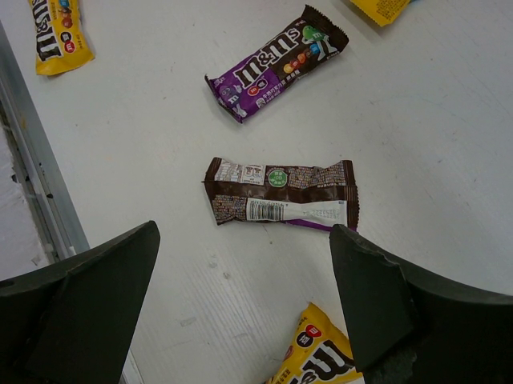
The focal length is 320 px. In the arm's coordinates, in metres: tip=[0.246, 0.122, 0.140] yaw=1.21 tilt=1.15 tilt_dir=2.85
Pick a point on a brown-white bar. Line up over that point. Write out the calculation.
Brown-white bar: at (280, 194)
Spot straight below the gripper: (271, 252)
Offset right in the image ≈ 0.011 m
Offset up in the image ≈ 0.047 m
Image right, in the arm's axes = (cos(yaw), sin(yaw)) = (cos(1.21), sin(1.21)) = (0.353, 0.936)
Image up, in the arm's axes = (-sin(yaw), cos(yaw)) = (-0.936, 0.353)
Move = offset right × image right + offset up × image up = 0.011 × (0.353, 0.936) + 0.047 × (-0.936, 0.353) = (-0.040, 0.027) m
New position = tip + move = (0.246, 0.122) + (-0.040, 0.027) = (0.206, 0.149) m
Distance to move = √((-0.040)² + 0.027²) = 0.048 m
Lined up to begin with (within 0.02 m)? 0.048 ≥ 0.02, so no
